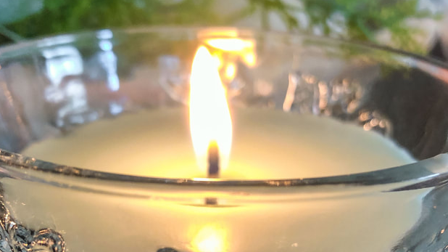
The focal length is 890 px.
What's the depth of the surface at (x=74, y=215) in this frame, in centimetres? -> 12.1 centimetres
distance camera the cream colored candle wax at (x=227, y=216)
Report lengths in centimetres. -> 11.8 centimetres
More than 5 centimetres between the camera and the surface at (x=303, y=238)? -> yes
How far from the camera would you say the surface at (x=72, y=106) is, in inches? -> 7.8 inches
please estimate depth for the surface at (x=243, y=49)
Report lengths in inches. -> 7.8 inches
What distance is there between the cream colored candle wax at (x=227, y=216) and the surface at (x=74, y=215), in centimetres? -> 2.1 centimetres
